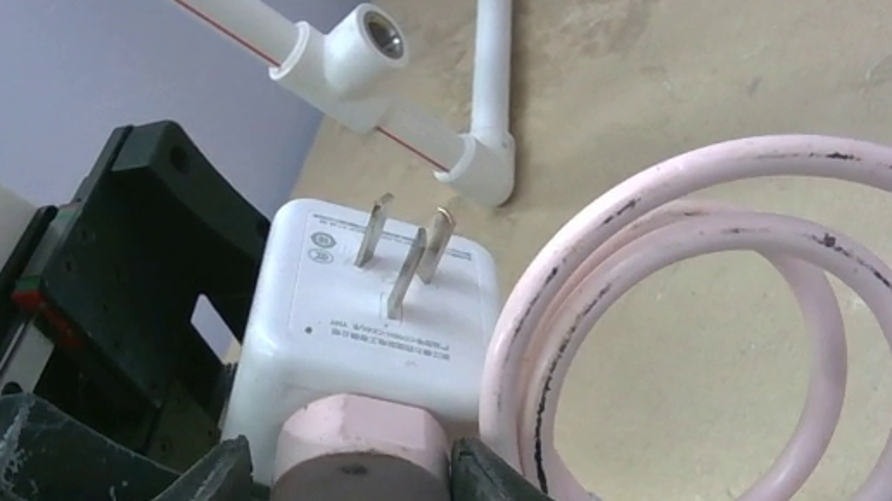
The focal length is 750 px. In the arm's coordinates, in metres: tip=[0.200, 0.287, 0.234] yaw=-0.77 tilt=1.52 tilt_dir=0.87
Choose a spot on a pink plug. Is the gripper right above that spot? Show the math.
Pink plug: at (360, 491)
Where the gripper would land: (351, 454)
Offset right in the picture: about 0.001 m
Offset up in the picture: about -0.009 m
Picture right, in the arm's axes = (cos(yaw), sin(yaw)) = (cos(-0.77), sin(-0.77)) = (0.718, -0.696)
Picture up, in the arm's axes = (-sin(yaw), cos(yaw)) = (0.696, 0.718)
Move = offset right * picture right + offset up * picture up = 0.001 * (0.718, -0.696) + (-0.009) * (0.696, 0.718) = (-0.006, -0.007) m
Goal = tip + move = (0.200, 0.287) + (-0.006, -0.007) = (0.194, 0.280) m
Length of the move = sqrt((-0.006)^2 + (-0.007)^2) = 0.009 m
Lined up (within 0.02 m)? 0.009 < 0.02, so yes
